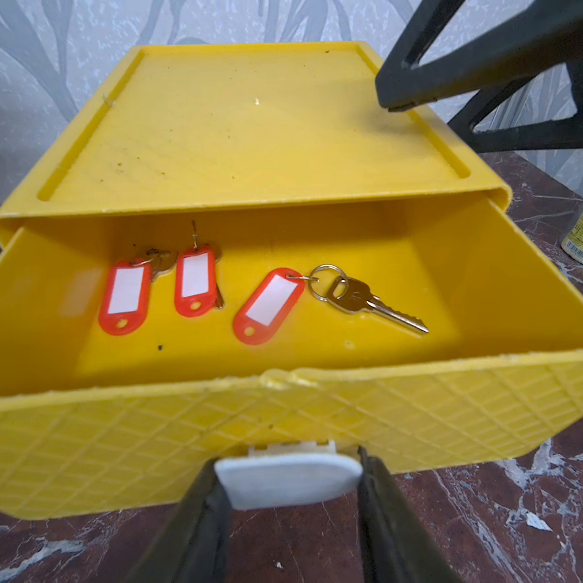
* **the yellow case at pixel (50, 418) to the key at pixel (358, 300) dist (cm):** 13.3
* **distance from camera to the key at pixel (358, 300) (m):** 0.170
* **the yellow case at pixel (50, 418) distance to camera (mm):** 72
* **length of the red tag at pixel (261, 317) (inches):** 1.9
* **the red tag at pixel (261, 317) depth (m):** 0.165
